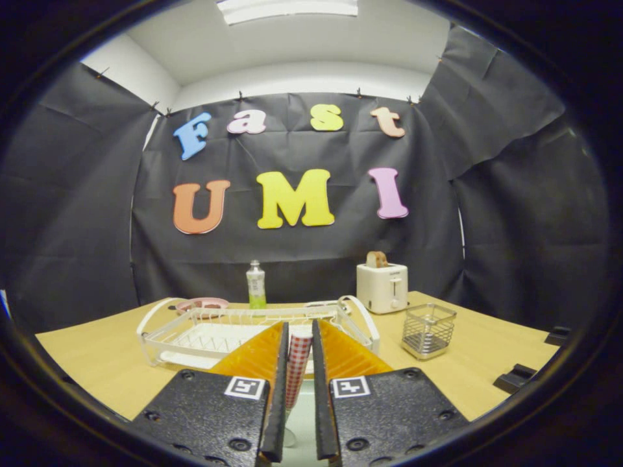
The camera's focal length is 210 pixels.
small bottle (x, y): (256, 285)
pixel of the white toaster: (381, 287)
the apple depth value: No apple visible.
